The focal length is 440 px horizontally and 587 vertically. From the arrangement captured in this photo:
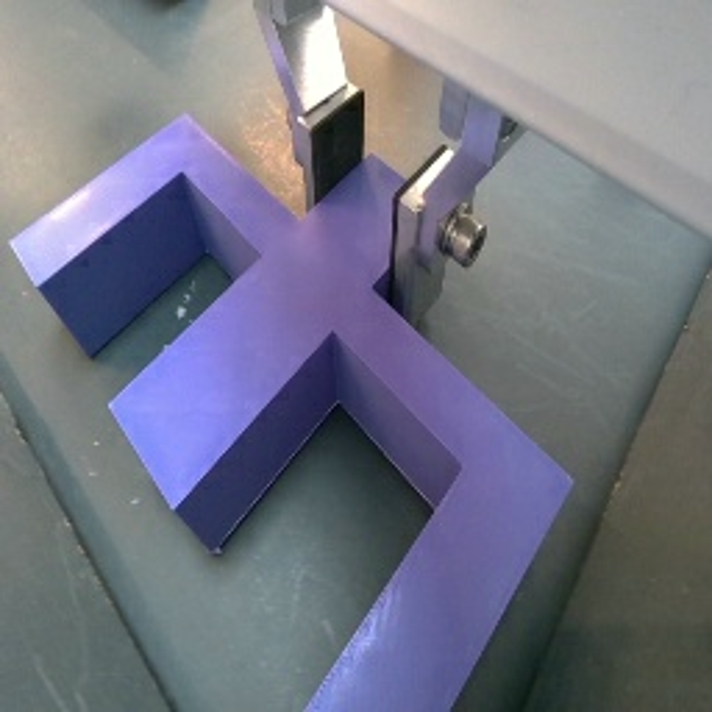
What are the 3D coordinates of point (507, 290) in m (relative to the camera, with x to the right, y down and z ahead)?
(0.059, -0.018, 0.161)

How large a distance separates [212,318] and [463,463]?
0.08 meters

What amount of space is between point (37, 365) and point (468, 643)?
0.507 ft

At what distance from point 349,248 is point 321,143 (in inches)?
1.05

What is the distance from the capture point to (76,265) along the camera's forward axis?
0.468 feet

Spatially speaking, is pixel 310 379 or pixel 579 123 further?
pixel 310 379

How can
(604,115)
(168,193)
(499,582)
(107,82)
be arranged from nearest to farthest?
(604,115) → (499,582) → (168,193) → (107,82)

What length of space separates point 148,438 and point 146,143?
0.10 metres

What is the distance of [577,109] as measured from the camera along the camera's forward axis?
63 millimetres

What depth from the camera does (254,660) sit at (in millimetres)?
114

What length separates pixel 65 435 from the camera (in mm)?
141

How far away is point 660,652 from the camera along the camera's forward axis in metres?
0.09

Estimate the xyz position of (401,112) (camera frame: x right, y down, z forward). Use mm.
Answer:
(25, -86, 203)

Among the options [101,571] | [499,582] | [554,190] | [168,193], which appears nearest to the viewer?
[499,582]

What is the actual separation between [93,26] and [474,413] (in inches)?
10.32

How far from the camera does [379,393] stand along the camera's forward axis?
122 millimetres

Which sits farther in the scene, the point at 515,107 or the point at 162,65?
the point at 162,65

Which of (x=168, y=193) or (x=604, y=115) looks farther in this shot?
(x=168, y=193)

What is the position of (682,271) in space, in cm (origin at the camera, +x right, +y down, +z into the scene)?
(12.7, -2.4, 16.3)

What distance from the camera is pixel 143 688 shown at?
10.3 centimetres

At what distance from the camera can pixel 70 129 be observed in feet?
0.67

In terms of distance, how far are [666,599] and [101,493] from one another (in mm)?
152

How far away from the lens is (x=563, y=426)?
13.8cm
